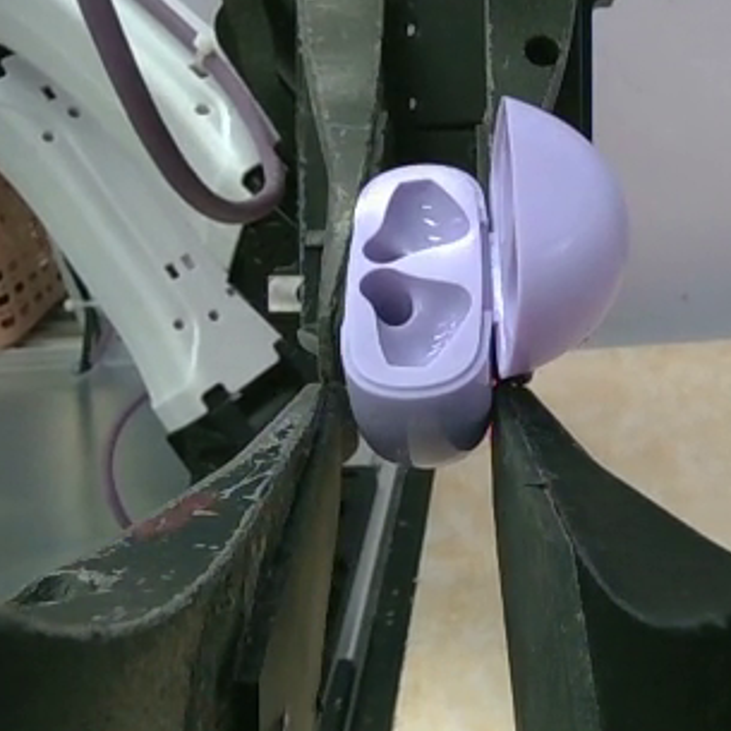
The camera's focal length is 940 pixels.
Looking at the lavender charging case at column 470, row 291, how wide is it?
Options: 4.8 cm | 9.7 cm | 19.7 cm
4.8 cm
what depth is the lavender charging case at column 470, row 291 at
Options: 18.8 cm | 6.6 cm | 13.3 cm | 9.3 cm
13.3 cm
